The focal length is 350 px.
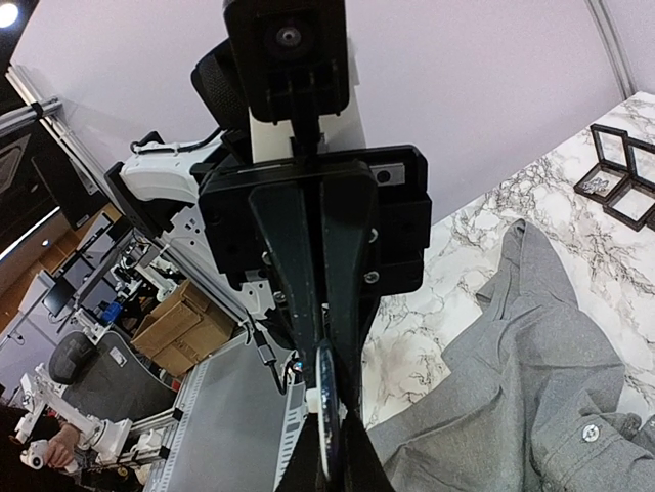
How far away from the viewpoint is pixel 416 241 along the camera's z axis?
0.526 ft

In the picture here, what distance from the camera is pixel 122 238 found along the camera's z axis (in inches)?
33.11

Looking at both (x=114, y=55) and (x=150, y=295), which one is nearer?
(x=114, y=55)

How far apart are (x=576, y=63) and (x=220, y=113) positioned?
66.0cm

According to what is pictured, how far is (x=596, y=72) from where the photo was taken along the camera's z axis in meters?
0.49

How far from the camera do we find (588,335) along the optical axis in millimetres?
272

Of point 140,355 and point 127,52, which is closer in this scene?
point 127,52

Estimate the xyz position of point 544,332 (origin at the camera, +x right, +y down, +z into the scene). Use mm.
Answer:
(219, 89, 301)

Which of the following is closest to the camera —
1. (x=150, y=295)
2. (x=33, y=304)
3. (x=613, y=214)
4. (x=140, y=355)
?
(x=613, y=214)

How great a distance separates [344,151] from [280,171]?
1.19 inches

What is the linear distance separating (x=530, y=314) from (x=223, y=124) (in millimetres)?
333

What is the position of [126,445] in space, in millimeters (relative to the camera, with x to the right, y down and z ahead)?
(-596, 589, 791)

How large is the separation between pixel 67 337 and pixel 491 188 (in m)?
1.83

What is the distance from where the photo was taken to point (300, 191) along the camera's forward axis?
127 millimetres

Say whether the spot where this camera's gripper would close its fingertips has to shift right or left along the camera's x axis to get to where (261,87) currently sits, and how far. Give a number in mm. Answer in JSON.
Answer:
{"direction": "left", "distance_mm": 24}

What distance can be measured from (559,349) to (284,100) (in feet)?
1.10

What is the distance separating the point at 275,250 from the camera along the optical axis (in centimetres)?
11.4

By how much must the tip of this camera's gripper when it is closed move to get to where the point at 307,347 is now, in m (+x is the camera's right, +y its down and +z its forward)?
(-0.007, -0.024, 0.001)

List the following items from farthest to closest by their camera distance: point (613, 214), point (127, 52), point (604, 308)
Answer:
point (127, 52), point (613, 214), point (604, 308)

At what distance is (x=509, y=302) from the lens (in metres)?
0.36

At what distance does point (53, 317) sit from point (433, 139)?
148.57 inches

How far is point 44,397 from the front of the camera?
28.11 inches

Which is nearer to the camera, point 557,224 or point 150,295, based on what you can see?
point 557,224

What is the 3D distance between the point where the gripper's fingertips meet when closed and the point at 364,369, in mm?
414

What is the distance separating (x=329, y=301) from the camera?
0.10 m

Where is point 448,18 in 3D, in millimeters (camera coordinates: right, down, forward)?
(198, -373, 471)

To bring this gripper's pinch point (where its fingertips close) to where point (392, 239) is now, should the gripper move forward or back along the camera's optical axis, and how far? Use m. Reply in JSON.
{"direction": "forward", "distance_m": 0.067}
